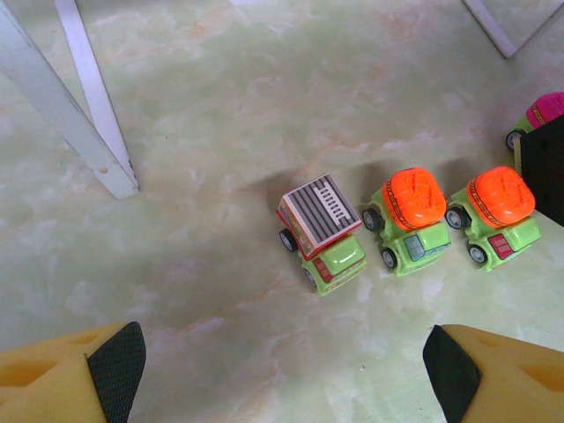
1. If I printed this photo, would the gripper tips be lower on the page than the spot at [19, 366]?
No
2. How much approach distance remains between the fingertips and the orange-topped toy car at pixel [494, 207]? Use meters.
About 0.085 m
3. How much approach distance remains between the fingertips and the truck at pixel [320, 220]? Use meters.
About 0.065 m
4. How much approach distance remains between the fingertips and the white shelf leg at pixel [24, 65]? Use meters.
About 0.034 m
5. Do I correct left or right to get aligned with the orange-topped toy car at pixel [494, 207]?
Right
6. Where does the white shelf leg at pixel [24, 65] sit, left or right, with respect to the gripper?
Left
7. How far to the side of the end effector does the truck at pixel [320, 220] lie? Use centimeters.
Right 1.5 cm
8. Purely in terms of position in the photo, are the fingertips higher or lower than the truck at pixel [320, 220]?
Lower
